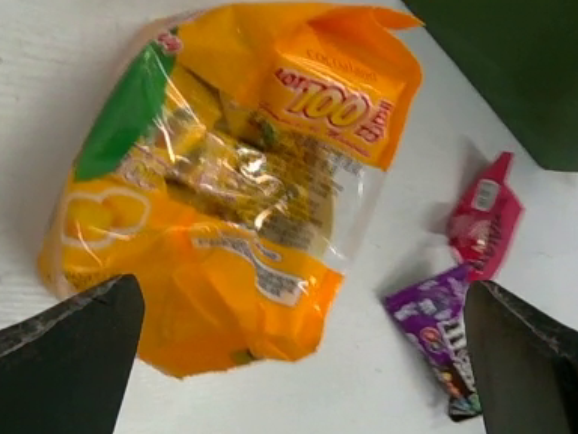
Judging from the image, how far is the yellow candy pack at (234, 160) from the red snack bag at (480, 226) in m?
0.254 m.

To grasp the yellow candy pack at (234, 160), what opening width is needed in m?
0.113 m.

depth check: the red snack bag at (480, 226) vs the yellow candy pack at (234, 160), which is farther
The red snack bag.

